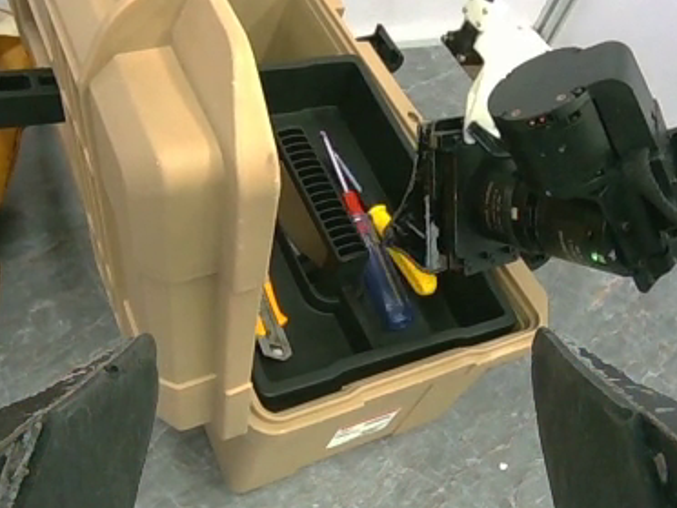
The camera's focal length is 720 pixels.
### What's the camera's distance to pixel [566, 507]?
124 millimeters

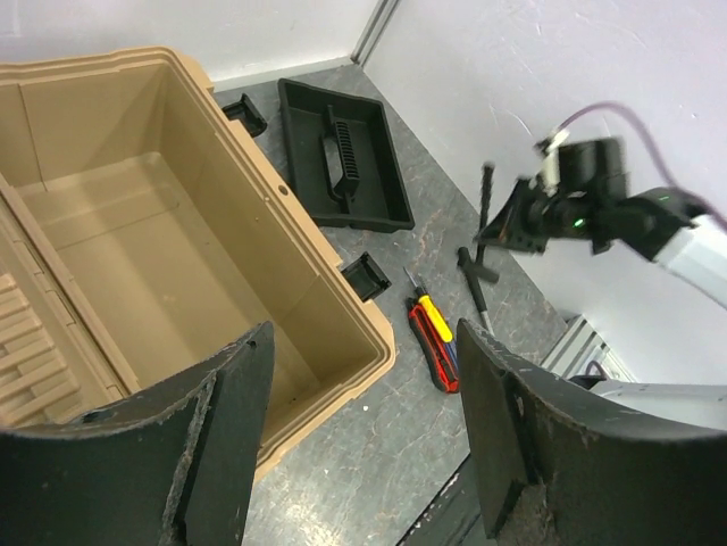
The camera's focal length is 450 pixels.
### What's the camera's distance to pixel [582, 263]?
850 millimeters

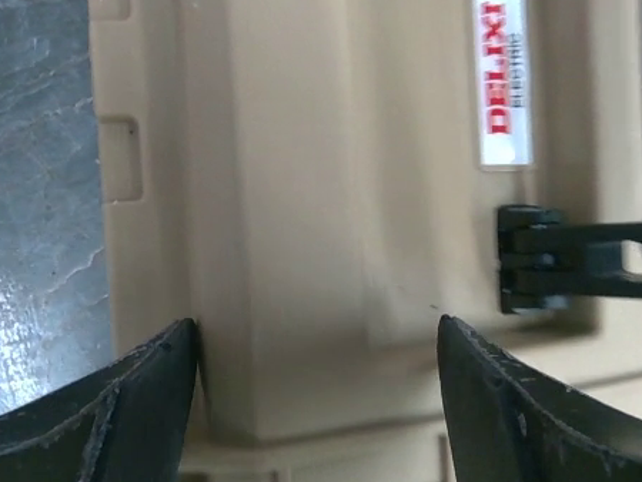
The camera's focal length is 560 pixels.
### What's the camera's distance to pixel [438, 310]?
166 millimeters

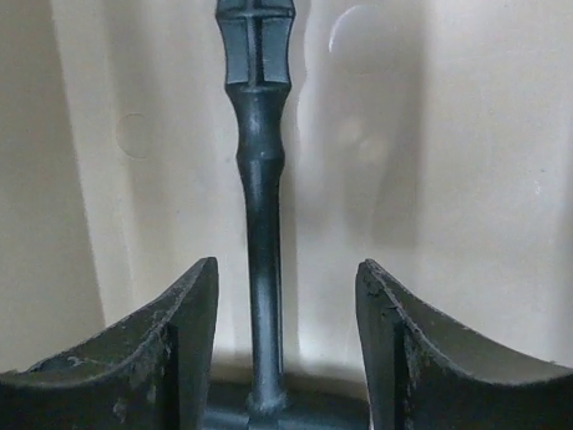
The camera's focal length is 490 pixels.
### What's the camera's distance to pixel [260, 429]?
171 millimeters

